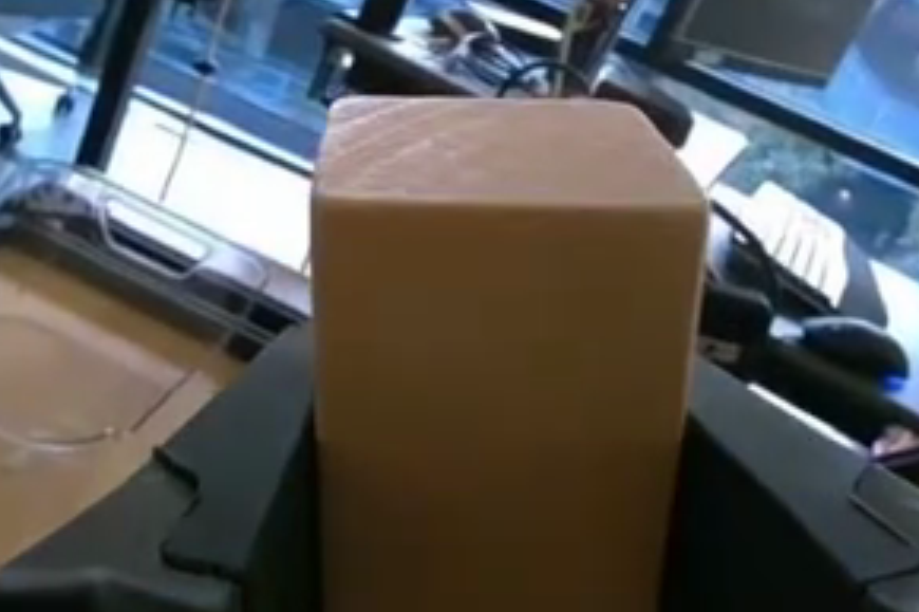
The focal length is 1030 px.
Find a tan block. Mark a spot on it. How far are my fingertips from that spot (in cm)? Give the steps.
Where the fingertips would meet: pixel (481, 388), depth ≈ 11.0 cm
Tan block: pixel (511, 363), depth ≈ 7.8 cm
Ahead = object depth − fingertip depth = 7.8 − 11.0 = -3.2 cm
Right of the fingertips ≈ -0.1 cm
Down from the fingertips ≈ -0.7 cm
Total distance = √(ahead² + right² + down²) = √((-3.2)² + (-0.1)² + (-0.7)²) = 3.3 cm
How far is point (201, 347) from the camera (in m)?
0.740
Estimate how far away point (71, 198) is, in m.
0.837
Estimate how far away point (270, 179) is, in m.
3.339
